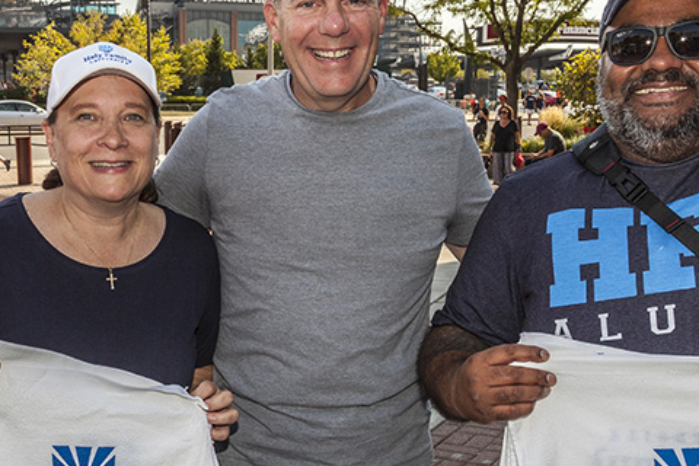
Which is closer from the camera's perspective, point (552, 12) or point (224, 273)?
point (224, 273)

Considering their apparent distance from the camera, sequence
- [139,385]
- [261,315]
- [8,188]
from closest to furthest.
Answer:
[139,385] < [261,315] < [8,188]

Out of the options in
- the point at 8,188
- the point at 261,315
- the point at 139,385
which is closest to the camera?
the point at 139,385

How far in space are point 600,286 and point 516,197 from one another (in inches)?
12.2

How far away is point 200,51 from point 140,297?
259 ft

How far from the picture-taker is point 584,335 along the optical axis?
7.27ft

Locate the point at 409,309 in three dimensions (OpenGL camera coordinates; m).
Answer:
(0.17, -0.23, -2.69)

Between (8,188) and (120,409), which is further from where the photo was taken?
(8,188)

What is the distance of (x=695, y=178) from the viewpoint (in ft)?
7.60

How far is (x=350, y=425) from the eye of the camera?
2.59m

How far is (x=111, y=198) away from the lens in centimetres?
224

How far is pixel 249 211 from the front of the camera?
8.67ft

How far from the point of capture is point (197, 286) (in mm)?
2428

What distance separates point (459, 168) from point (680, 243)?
781 millimetres

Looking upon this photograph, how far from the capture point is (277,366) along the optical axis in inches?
102

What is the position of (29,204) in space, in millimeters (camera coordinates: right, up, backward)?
(-847, 76, -2301)

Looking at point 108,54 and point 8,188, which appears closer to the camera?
point 108,54

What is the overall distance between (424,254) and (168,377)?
0.86 metres

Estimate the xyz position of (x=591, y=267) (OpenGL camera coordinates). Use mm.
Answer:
(577, -85, -2257)

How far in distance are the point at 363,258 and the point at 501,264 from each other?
0.44 m

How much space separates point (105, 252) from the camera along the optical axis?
2.30 m

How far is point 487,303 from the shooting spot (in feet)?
7.78

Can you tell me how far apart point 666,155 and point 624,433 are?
2.27ft
